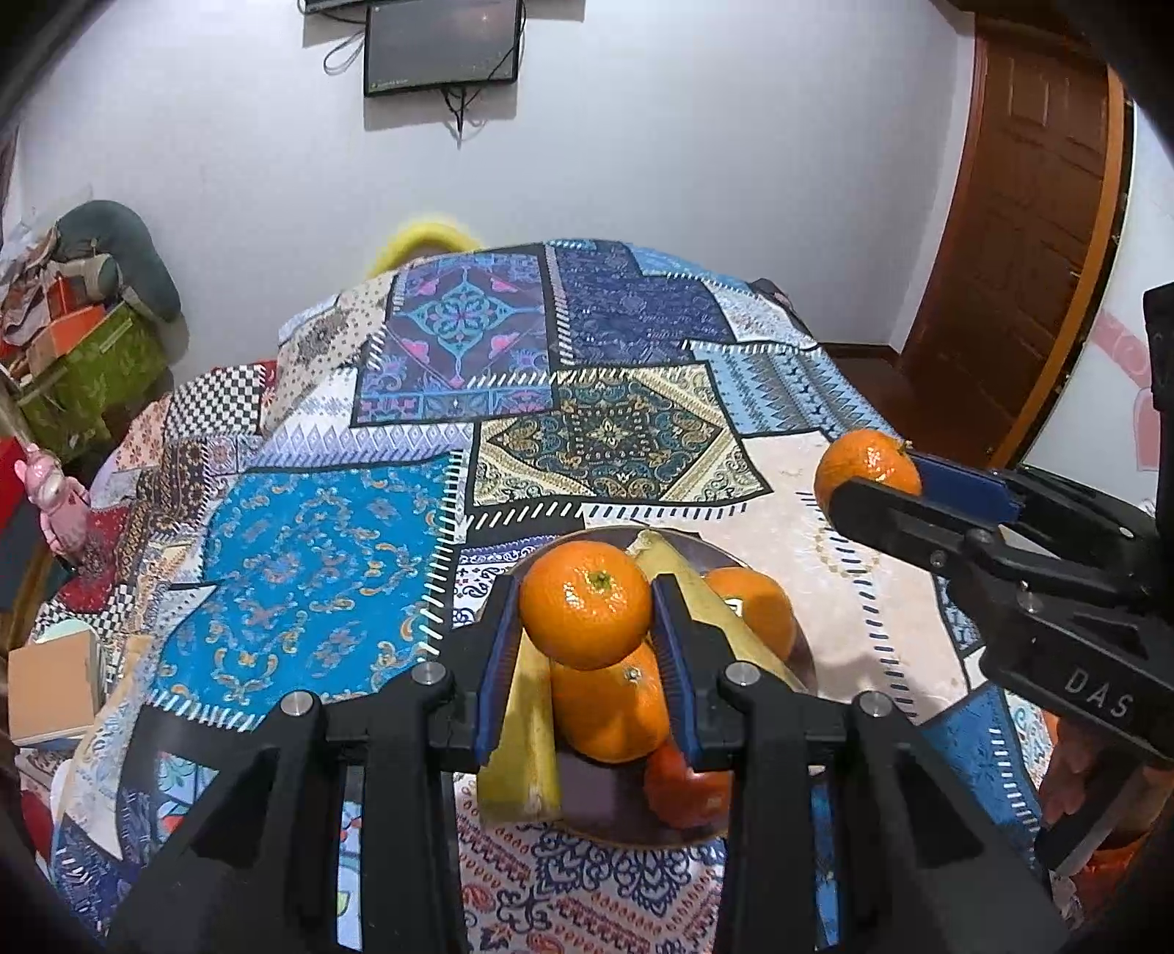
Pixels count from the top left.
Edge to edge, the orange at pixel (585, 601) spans 33 mm.
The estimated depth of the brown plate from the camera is 169 mm.
